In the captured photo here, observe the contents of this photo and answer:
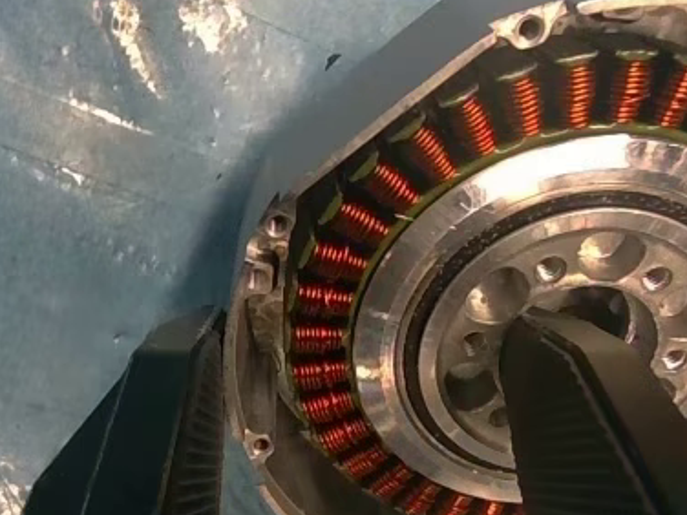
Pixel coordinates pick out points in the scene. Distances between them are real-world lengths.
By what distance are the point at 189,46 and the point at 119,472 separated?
0.251ft

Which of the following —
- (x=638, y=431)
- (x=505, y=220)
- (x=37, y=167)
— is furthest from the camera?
(x=37, y=167)

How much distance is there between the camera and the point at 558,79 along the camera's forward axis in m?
0.084

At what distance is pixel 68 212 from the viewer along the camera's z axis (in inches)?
4.52

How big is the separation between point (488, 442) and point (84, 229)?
72 mm

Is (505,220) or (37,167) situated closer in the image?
(505,220)

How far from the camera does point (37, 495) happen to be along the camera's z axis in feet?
0.208

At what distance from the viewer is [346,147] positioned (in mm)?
84

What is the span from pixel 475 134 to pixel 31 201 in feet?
0.234

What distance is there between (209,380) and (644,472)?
0.153ft

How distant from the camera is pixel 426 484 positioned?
11.1cm

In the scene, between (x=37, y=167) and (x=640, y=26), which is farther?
(x=37, y=167)

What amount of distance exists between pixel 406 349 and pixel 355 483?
2.6cm

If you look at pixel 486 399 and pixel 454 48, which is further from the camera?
pixel 486 399

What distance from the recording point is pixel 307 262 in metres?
0.093

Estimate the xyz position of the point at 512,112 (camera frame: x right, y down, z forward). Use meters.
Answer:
(0.020, -0.017, 0.086)

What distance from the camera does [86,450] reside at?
0.067 metres

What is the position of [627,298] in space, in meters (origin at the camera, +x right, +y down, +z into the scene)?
(0.038, 0.005, 0.100)

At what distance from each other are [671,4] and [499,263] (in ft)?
0.117

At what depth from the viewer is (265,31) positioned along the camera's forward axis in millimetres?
122

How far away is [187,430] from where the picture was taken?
0.238 feet

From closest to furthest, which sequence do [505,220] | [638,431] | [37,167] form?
[638,431] → [505,220] → [37,167]

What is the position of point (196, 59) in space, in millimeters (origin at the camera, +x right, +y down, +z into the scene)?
(-25, -33, 119)
